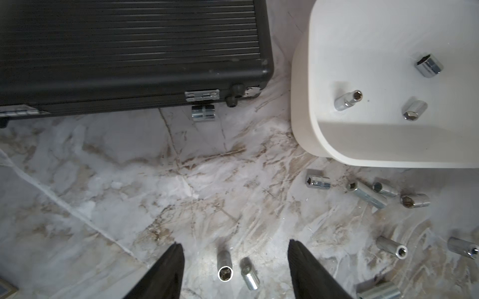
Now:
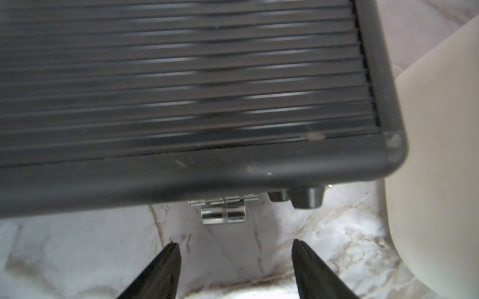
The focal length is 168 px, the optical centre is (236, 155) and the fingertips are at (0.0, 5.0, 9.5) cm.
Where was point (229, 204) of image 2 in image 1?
[205, 103]
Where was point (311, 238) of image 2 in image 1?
[252, 132]
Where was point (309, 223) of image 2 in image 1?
[251, 125]
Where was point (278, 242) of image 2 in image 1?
[234, 134]
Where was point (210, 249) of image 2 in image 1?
[197, 138]
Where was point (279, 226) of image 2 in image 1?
[234, 126]
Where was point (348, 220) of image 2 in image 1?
[272, 123]
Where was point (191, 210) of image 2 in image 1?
[185, 118]
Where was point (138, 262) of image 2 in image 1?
[158, 145]
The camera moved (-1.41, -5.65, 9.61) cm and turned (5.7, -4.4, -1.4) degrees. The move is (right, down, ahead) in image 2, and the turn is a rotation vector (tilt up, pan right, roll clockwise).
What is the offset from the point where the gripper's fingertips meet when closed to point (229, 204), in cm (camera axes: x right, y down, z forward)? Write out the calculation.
Match in image 1: (205, 103)
Lens distortion: small, but non-square pixels can throw off triangulation
Depth by eye ≈ 10.3 cm
Right of the camera ≈ -0.5 cm
Down from the camera ≈ 2.8 cm
Offset = (right, down, depth) - fingertips = (-0.5, 2.8, 10.3) - (0.0, 5.0, 9.5) = (-0.5, -2.2, 0.8) cm
Between the fingers? no
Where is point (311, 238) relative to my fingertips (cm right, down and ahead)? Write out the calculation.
Match in image 1: (252, 132)
Lens distortion: small, but non-square pixels can throw off triangulation
Depth by eye ≈ 11.2 cm
Right of the camera ≈ 5.0 cm
Down from the camera ≈ 5.2 cm
Offset = (right, down, depth) - fingertips = (5.0, 5.2, 11.2) - (0.0, 5.0, 9.5) = (5.0, 0.2, 1.7) cm
Between the fingers? maybe
